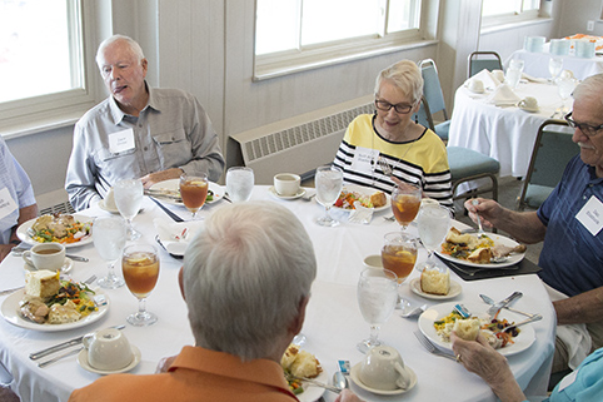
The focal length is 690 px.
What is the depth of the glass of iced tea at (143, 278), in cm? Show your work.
Edge pixels: (140, 242), (140, 326)
Actual size ≈ 20.7 cm
Apparent size = 326 - 242 = 84 px
Distance from the camera = focal length * actual size / apparent size = 690 * 20.7 / 84 = 170.0 cm
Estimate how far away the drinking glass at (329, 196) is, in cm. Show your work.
Edge pixels: (329, 166), (329, 226)
Actual size ≈ 20.8 cm
Apparent size = 226 - 166 = 60 px
Distance from the camera = focal length * actual size / apparent size = 690 * 20.8 / 60 = 239.2 cm
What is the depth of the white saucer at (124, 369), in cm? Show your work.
Edge pixels: (77, 360), (141, 358)
Actual size ≈ 14.9 cm
Apparent size = sqrt((141 - 77)^2 + (360 - 358)^2) = 64 px
Distance from the camera = focal length * actual size / apparent size = 690 * 14.9 / 64 = 160.6 cm
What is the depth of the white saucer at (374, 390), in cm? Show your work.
Edge pixels: (349, 376), (416, 383)
Actual size ≈ 14.8 cm
Apparent size = sqrt((416 - 349)^2 + (383 - 376)^2) = 67 px
Distance from the camera = focal length * actual size / apparent size = 690 * 14.8 / 67 = 152.4 cm
